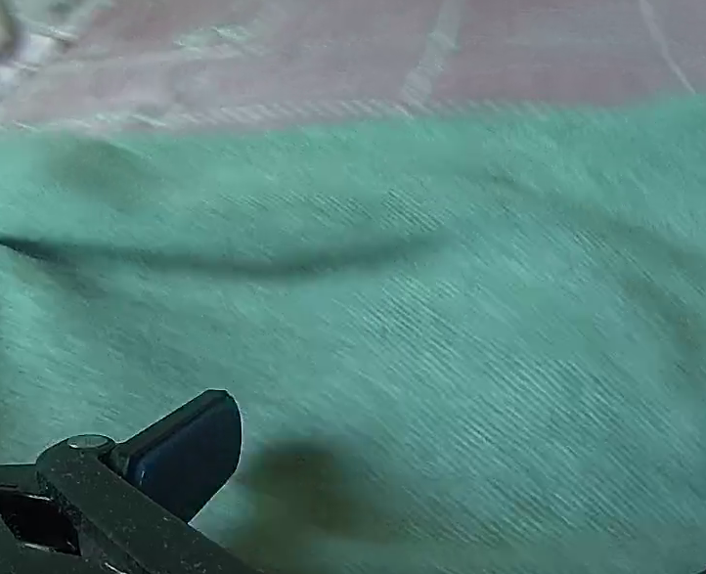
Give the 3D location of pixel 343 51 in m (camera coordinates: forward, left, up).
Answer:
(0.465, 0.009, 0.153)

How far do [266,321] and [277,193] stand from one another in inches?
1.92

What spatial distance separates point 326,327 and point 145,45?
0.429 m

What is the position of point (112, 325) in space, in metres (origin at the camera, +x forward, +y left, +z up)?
(0.203, 0.069, -0.011)

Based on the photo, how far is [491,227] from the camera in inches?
9.00

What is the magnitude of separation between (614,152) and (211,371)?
6.50 inches

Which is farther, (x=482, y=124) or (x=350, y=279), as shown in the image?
(x=482, y=124)

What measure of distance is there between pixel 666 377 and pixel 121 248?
0.508 feet

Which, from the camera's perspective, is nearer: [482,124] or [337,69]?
[482,124]

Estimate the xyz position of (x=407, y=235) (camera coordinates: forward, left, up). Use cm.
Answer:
(22.7, -1.7, 1.6)

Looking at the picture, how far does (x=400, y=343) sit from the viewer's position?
0.626 feet

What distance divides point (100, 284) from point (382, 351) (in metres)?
0.088

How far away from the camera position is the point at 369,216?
22.9 centimetres

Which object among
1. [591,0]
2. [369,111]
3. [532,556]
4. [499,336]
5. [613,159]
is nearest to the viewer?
[532,556]

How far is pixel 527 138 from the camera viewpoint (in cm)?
26.7

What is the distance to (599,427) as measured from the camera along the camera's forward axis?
6.25 inches

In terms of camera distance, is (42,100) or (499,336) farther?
(42,100)

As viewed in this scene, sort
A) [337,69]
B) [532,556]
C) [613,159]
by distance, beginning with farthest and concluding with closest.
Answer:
1. [337,69]
2. [613,159]
3. [532,556]

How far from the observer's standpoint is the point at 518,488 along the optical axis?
0.485 feet

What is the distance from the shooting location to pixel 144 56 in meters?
0.523

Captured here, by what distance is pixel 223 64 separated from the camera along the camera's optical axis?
472 millimetres

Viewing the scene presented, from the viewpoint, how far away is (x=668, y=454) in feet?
0.490

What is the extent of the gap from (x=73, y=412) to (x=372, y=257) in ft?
0.321
